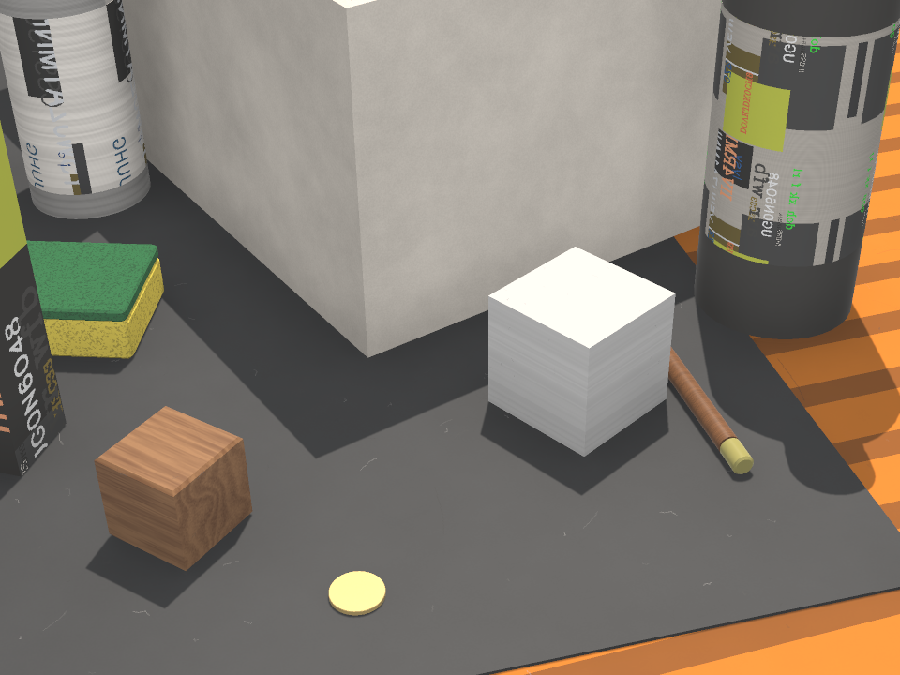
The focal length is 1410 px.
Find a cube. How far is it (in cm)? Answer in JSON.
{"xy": [579, 349], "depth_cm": 56.4}
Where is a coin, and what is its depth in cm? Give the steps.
Pixel: (357, 592)
Edges: (328, 592), (385, 592)
Span in pixels = 385 - 328 = 57 px
True span: about 2.1 cm
Distance from the camera = focal length * true span / span in pixels = 1410 * 2.1 / 57 = 51.9 cm
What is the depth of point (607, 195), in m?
0.695
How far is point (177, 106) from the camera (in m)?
0.751
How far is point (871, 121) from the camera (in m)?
0.607
